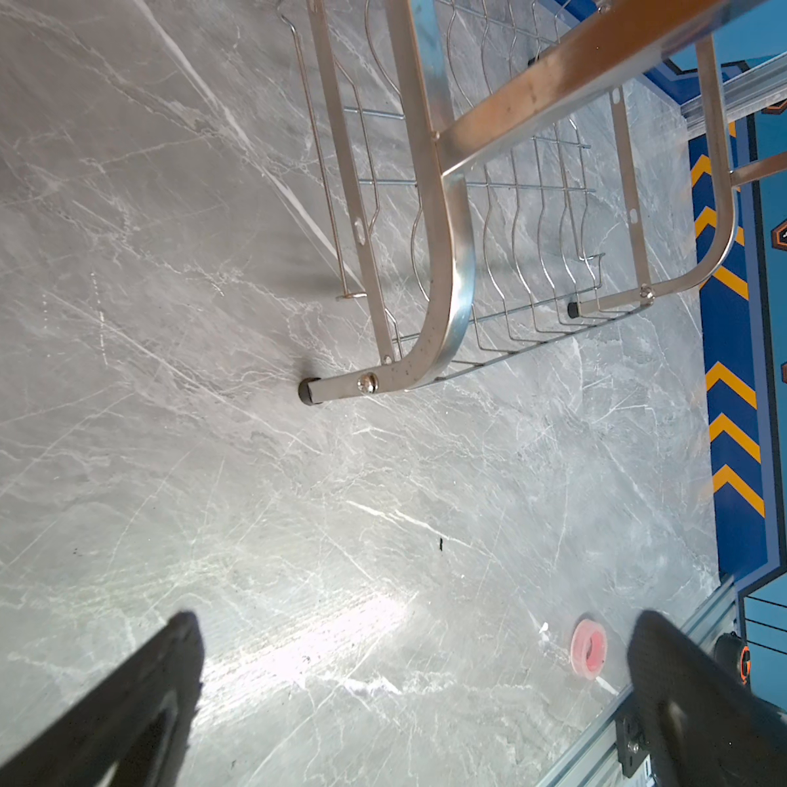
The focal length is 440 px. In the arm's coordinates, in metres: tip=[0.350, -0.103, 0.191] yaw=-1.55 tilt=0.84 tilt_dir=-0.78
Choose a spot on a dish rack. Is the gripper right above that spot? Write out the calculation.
Dish rack: pixel (439, 225)
Spot straight below the gripper: (202, 514)
Error right in the image ~ 0.036 m
Error up in the image ~ 0.105 m
Image right, in the arm's axes = (cos(yaw), sin(yaw)) = (cos(-1.55), sin(-1.55)) = (0.021, -1.000)
Image up, in the arm's axes = (-sin(yaw), cos(yaw)) = (1.000, 0.021)
Move = error right * image right + error up * image up = 0.036 * (0.021, -1.000) + 0.105 * (1.000, 0.021) = (0.106, -0.034) m
New position = tip + move = (0.350, -0.103) + (0.106, -0.034) = (0.456, -0.137) m
Length of the move = sqrt(0.106**2 + (-0.034)**2) = 0.111 m
Lined up (within 0.02 m)? 0.111 >= 0.02, so no
